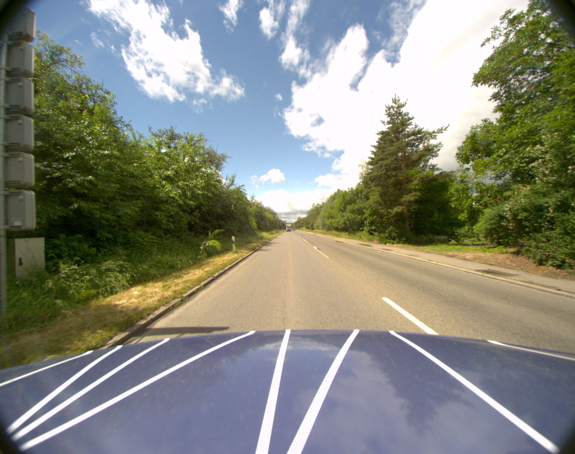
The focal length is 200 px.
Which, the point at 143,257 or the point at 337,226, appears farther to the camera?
the point at 337,226

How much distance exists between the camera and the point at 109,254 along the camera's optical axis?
7.71 m

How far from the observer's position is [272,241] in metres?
24.1

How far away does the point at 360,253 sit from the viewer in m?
13.0

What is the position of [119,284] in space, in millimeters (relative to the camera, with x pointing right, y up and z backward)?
(-4388, -1423, -5221)

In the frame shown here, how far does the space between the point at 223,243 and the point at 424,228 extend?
20292mm

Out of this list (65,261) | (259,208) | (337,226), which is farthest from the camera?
(259,208)

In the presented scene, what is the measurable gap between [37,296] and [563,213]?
44.3 feet

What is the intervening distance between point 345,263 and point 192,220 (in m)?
11.6

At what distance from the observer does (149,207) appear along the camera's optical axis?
1060 centimetres

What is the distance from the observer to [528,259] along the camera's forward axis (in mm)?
7333

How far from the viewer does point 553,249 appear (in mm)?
6556

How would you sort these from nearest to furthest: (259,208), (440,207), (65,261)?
(65,261)
(440,207)
(259,208)

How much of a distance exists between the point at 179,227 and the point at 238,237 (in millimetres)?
10019

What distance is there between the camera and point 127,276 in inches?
248

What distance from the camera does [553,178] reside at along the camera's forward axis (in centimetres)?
646

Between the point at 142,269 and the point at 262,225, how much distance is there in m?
42.0

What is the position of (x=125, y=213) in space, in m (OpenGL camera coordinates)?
(-5.99, 0.58, -7.40)

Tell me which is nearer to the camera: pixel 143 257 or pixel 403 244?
pixel 143 257

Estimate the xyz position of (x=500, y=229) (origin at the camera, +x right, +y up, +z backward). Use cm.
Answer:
(889, -3, -848)

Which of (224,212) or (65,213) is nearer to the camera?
(65,213)

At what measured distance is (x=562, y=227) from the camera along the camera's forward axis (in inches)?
245

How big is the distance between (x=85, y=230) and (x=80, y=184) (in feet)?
6.66
